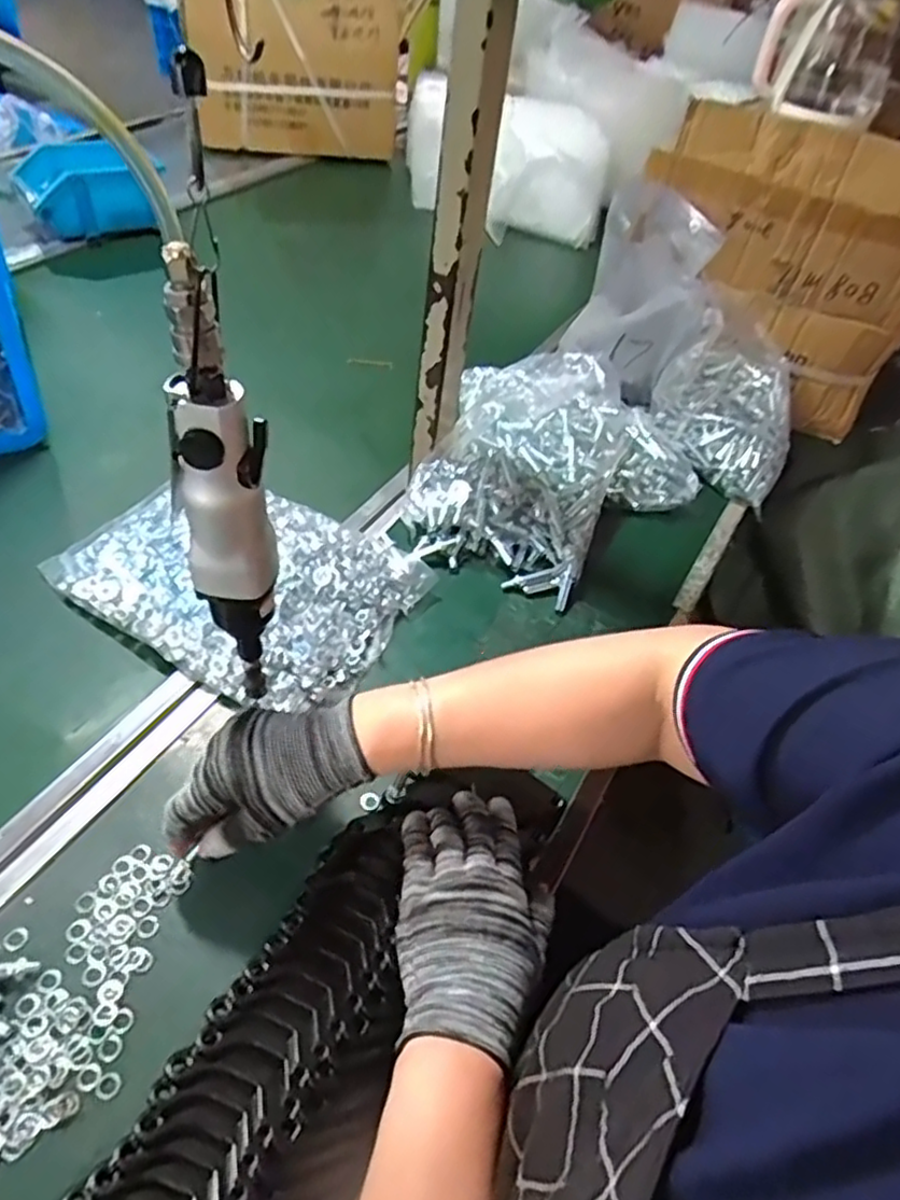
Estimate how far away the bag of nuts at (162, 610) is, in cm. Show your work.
Edges: (125, 511), (371, 668)
Actual size parallel to the image plane ≈ 24.9 cm
Apparent size = √((371 − 125)² + (668 − 511)²) = 292 px
Focal length ≈ 710 px
Distance from the camera = focal length × actual size / apparent size = 710 × 24.9 / 292 = 60.5 cm
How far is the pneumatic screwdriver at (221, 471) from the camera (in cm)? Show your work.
Edges: (213, 281), (249, 697)
Actual size parallel to the image plane ≈ 24.5 cm
Apparent size = √((249 − 213)² + (697 − 281)²) = 418 px
Distance from the camera = focal length × actual size / apparent size = 710 × 24.5 / 418 = 41.6 cm
